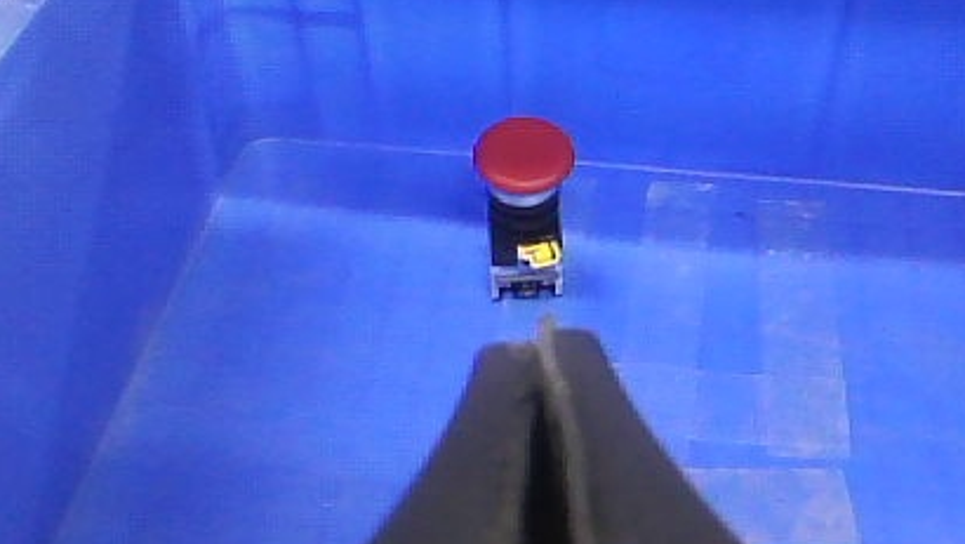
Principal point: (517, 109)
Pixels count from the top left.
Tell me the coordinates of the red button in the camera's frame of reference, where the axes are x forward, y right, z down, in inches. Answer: (17.4, 0.1, 0.7)
